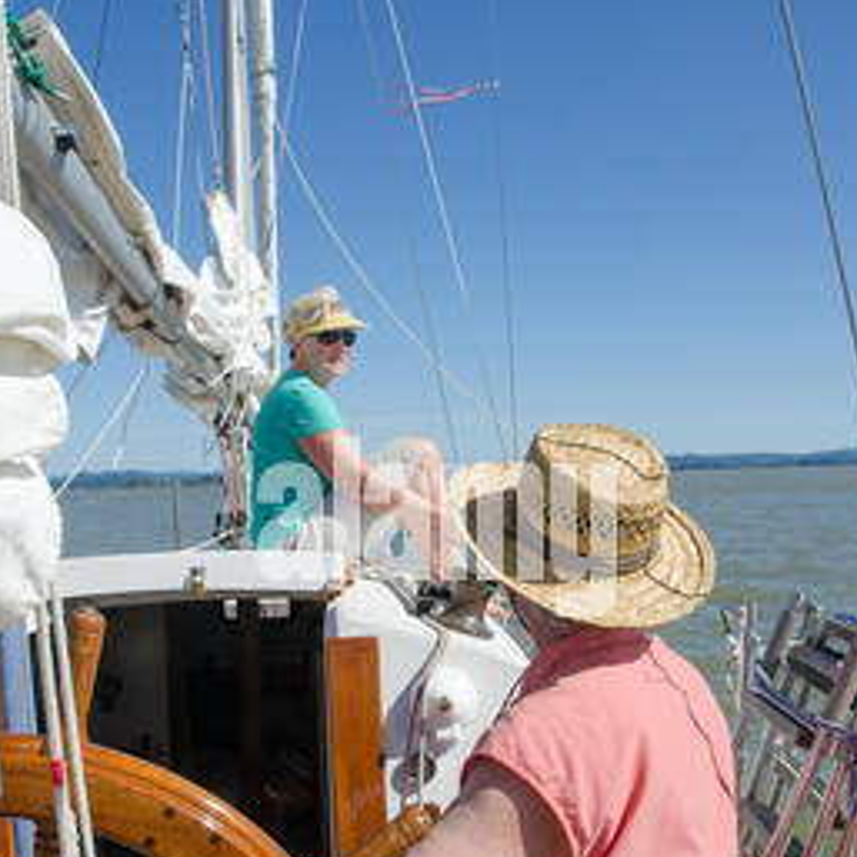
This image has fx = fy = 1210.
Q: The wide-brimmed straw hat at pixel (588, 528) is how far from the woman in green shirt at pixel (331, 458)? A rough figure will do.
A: Approximately 1.8 metres.
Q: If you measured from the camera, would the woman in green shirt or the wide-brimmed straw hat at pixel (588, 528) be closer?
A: Closer: the wide-brimmed straw hat
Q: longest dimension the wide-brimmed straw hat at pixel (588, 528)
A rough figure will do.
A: Best guess, 0.4 metres.
